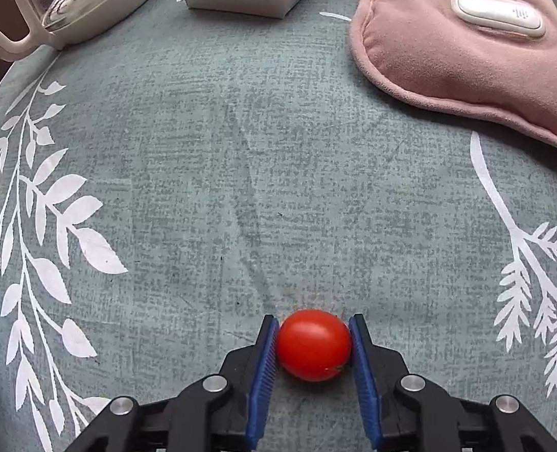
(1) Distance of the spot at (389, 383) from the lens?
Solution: 7.3 cm.
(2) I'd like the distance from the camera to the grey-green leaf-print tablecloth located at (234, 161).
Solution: 15.0 cm.
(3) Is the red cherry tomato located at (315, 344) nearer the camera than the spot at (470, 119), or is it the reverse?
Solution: The red cherry tomato located at (315, 344).
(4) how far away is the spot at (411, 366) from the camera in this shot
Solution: 11.3 cm.
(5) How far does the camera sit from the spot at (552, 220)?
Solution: 11.7 cm.
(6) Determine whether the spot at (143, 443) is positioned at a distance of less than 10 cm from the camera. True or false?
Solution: True.
